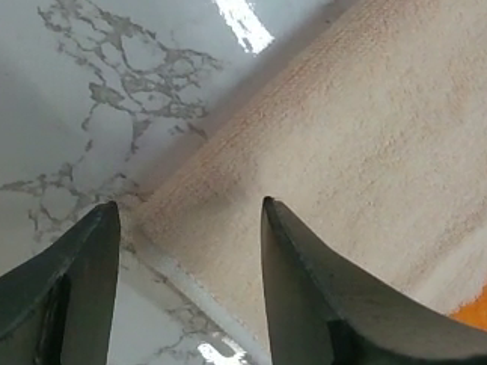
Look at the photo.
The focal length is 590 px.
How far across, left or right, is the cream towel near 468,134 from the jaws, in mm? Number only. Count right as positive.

89

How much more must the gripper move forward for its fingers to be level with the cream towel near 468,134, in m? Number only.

0.040

